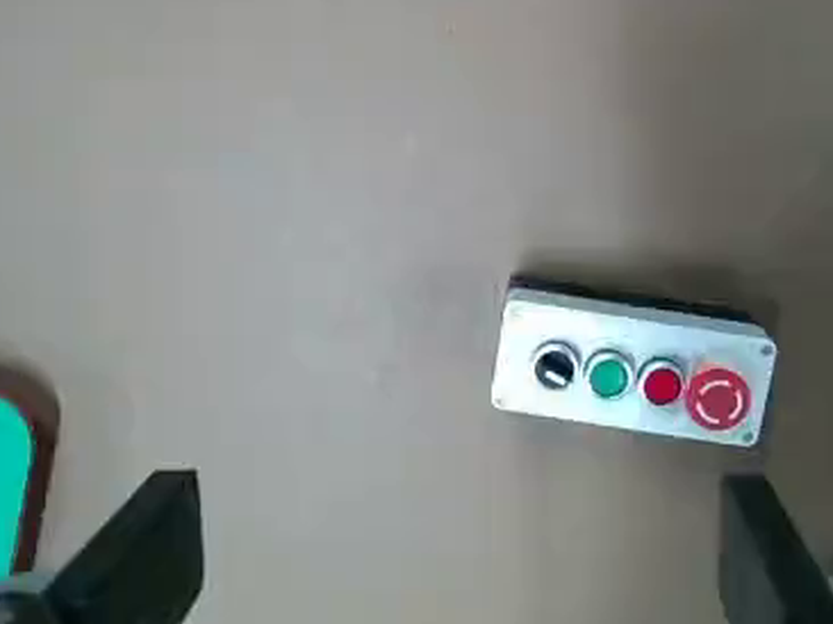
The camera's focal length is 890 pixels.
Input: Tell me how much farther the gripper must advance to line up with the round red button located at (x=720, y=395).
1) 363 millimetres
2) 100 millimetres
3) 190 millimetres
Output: 1
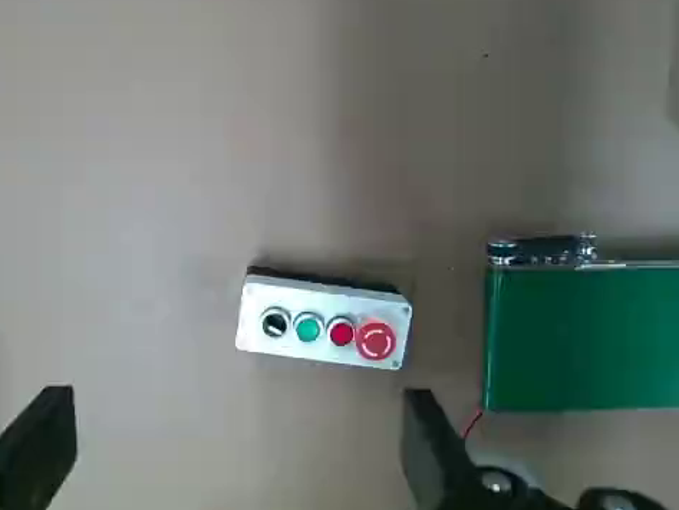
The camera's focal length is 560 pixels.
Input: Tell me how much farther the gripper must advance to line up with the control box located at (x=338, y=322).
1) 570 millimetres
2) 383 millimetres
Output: 2
